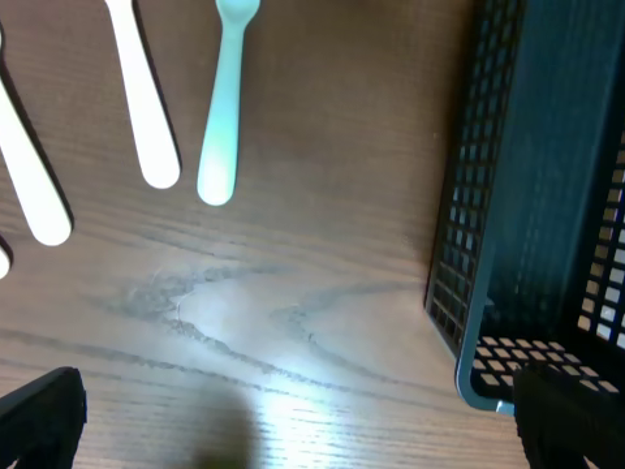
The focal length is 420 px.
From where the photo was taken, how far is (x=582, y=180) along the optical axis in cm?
28.6

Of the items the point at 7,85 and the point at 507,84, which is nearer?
the point at 507,84

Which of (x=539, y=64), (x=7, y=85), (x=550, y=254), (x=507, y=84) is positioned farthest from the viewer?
(x=550, y=254)

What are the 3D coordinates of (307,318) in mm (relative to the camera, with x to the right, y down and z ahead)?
(-3, 56, 284)

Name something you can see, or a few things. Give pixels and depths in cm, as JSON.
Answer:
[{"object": "teal fork", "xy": [223, 106], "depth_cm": 25.2}]

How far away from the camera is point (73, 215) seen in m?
0.256

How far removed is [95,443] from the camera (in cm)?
28.3

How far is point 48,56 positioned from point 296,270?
192mm

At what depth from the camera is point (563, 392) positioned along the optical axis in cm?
7.8

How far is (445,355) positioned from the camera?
0.982 ft

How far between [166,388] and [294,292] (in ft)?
0.355

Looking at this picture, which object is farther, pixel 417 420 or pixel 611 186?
pixel 417 420

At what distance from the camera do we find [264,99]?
25.8 centimetres

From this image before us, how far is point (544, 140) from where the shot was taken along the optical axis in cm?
27.9

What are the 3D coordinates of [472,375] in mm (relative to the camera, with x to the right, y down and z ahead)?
(82, 73, 217)

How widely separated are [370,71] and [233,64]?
83 millimetres

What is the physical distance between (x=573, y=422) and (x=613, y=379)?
0.731 ft

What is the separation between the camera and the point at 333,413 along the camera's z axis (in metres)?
0.298
